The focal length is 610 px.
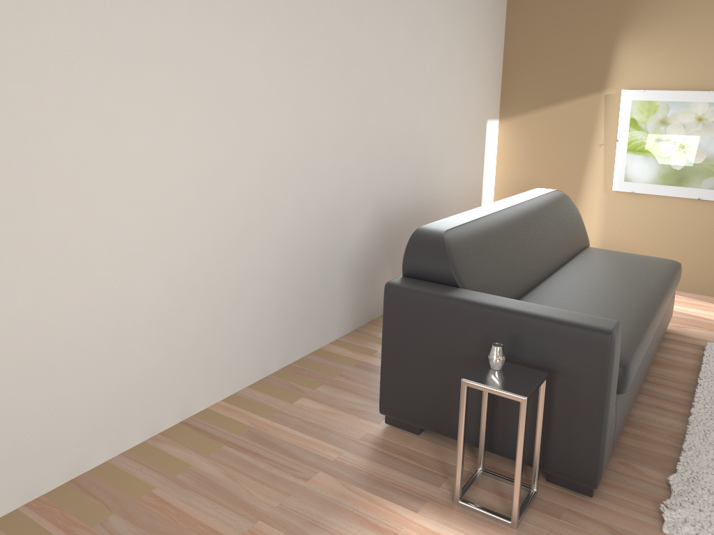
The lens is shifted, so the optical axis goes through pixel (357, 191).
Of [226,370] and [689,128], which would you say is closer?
[226,370]

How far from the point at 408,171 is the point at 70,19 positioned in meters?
2.52

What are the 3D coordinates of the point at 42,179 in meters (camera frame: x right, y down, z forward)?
(-1.03, -0.04, 2.02)

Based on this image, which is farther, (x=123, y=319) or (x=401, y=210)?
(x=401, y=210)

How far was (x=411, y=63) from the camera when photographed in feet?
13.2

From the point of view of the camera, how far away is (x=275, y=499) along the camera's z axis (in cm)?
216

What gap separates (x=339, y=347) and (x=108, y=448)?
145 centimetres

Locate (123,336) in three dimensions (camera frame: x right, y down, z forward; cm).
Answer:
(-90, 55, 236)

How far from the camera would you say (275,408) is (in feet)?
9.16

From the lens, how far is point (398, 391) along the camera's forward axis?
2.58 meters

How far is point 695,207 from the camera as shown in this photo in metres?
4.73

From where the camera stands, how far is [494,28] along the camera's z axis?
5.17 m

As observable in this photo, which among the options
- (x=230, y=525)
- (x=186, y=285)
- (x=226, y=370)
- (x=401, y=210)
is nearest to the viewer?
(x=230, y=525)

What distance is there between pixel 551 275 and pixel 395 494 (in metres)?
1.64

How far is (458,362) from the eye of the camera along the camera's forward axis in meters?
2.41

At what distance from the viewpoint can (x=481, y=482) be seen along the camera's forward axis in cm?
230

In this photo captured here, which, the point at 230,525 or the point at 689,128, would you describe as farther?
the point at 689,128

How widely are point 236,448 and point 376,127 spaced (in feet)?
6.62

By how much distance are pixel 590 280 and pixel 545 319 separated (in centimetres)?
126

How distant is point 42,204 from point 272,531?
4.30 feet

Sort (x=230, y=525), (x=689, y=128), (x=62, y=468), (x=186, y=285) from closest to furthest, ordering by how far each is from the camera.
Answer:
(x=230, y=525), (x=62, y=468), (x=186, y=285), (x=689, y=128)

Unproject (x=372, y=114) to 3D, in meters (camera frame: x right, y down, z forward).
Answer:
(0.09, -0.47, 3.70)

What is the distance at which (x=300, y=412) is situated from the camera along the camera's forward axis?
276 cm
